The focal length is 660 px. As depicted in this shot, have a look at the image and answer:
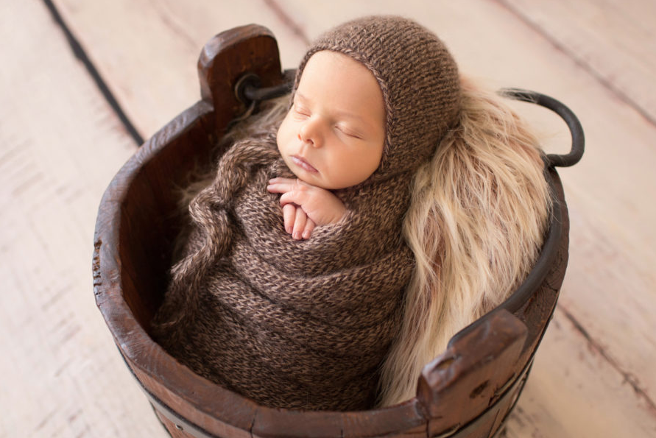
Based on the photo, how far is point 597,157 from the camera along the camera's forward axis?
3.72ft

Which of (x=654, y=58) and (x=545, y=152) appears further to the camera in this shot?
(x=654, y=58)

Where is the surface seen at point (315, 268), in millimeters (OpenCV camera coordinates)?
(-13, 52, 701)

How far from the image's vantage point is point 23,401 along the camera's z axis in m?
0.94

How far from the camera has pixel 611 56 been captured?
1.25 meters

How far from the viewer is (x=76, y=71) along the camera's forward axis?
1249 millimetres

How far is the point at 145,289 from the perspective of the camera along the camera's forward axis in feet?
2.55

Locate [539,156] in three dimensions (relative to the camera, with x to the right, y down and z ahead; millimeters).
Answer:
(243, -72, 761)

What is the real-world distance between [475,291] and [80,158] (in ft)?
2.50

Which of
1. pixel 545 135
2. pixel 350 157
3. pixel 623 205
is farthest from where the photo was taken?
pixel 623 205

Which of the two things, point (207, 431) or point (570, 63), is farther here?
point (570, 63)

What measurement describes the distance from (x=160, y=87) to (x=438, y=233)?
70cm

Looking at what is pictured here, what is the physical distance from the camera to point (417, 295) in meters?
0.74

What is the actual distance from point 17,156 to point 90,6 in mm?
362

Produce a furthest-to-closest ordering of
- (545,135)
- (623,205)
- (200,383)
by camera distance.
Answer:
1. (623,205)
2. (545,135)
3. (200,383)

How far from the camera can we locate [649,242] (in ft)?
3.45

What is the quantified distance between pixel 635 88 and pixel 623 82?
2 centimetres

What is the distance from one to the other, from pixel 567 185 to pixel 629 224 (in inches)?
4.5

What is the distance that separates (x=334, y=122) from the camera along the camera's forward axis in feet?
2.31

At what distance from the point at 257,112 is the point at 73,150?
44cm

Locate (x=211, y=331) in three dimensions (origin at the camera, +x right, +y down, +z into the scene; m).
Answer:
(-0.13, 0.13, 0.76)

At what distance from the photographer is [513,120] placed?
2.56ft

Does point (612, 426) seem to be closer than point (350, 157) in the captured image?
No
